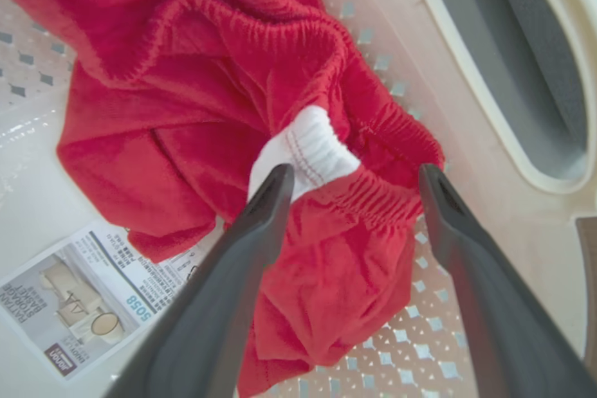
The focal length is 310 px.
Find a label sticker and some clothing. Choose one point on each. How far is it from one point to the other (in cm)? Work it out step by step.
Label sticker: at (82, 301), depth ~ 13.8 cm
Clothing: at (204, 102), depth ~ 13.1 cm
Difference in the image plane ~ 10.8 cm
Depth difference = 13.8 - 13.1 = 0.7 cm
Total distance = sqrt(difference in the image plane**2 + depth difference**2) = sqrt(10.8**2 + 0.7**2) = 10.8 cm
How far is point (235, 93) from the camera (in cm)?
13.5
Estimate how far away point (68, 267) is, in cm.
13.7
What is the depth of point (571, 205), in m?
0.097
